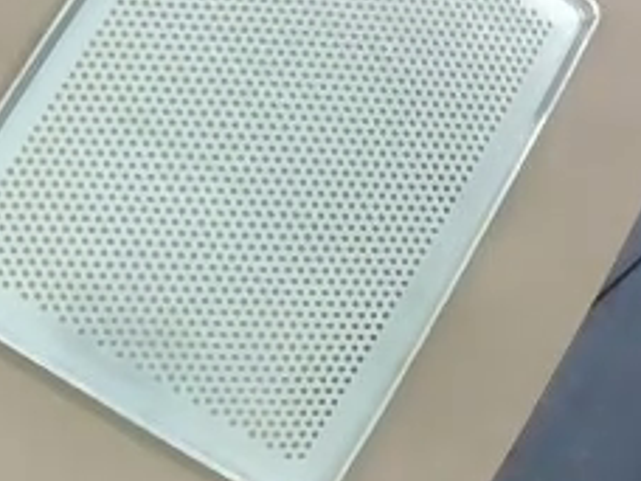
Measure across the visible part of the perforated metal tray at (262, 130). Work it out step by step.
Actual size: about 31.0 cm
Edge pixels: (56, 14), (466, 266)
Size in pixels = sqrt((466 - 56)^2 + (266 - 14)^2) = 481 px
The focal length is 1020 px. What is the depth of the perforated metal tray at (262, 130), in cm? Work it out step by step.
Distance = focal length * actual size / size in pixels = 1020 * 31.0 / 481 = 65.7 cm
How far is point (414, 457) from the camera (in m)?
0.649
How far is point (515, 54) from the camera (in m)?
0.668
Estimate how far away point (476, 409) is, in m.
0.655
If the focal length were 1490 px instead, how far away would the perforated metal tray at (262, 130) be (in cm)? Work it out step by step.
Distance = focal length * actual size / size in pixels = 1490 * 31.0 / 481 = 96.0 cm
